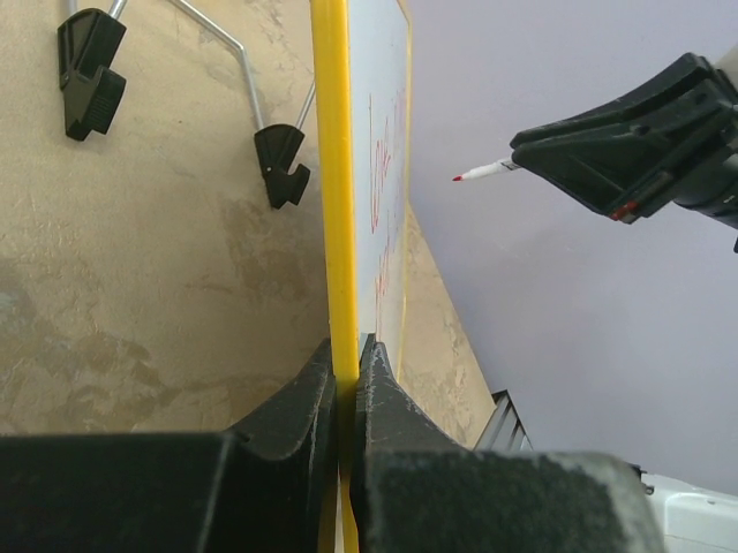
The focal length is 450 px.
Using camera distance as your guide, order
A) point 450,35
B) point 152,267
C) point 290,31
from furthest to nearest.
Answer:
point 450,35 > point 290,31 > point 152,267

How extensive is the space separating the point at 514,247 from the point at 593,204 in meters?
0.323

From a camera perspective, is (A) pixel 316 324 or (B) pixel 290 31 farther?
(B) pixel 290 31

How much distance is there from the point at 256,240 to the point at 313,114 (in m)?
0.230

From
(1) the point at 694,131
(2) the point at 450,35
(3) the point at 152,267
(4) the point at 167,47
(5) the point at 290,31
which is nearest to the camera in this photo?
(3) the point at 152,267

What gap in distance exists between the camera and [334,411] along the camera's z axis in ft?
0.337

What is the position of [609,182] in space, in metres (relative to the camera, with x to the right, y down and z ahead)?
(0.163, -0.068, 0.311)

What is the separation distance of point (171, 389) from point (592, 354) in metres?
0.566

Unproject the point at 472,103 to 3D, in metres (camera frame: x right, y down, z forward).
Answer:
(0.138, -0.255, 0.644)

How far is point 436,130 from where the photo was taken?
2.197 feet

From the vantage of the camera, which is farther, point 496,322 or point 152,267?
point 496,322

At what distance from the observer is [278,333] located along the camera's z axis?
30.7 centimetres

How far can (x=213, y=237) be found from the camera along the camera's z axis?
291 millimetres

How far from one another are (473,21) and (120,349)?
0.634m

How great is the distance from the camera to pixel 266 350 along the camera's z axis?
0.291 metres

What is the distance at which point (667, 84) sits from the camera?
0.948 ft

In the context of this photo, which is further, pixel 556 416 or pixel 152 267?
pixel 556 416

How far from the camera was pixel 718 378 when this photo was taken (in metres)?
0.561

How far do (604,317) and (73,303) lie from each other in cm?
60.5

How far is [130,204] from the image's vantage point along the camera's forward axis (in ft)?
0.805

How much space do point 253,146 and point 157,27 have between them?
105 mm

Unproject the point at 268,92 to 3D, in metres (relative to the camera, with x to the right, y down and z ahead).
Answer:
(-0.104, -0.179, 0.427)

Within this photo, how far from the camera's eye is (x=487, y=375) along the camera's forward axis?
26.94 inches
